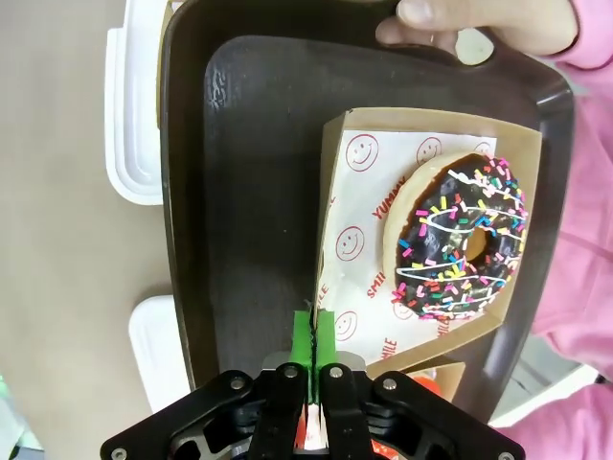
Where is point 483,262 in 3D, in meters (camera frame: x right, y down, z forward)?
(0.088, 0.012, 0.158)

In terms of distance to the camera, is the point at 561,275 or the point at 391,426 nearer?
the point at 391,426

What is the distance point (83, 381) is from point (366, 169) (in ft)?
1.544

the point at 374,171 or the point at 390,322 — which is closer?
the point at 374,171

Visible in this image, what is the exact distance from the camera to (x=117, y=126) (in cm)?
28.6

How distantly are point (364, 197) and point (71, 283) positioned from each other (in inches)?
14.36

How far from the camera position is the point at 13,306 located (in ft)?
1.051

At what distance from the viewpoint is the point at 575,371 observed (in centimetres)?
95.0

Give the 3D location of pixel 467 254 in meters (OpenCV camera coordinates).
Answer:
(0.079, 0.008, 0.157)

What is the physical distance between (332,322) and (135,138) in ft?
0.935

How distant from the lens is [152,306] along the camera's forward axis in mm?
354

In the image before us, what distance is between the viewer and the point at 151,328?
0.372 m

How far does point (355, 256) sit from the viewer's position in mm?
158

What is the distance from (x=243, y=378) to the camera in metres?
0.099

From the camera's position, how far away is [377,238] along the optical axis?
159 millimetres

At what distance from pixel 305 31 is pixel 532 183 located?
15.8 cm

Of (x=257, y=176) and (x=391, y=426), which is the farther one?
(x=257, y=176)
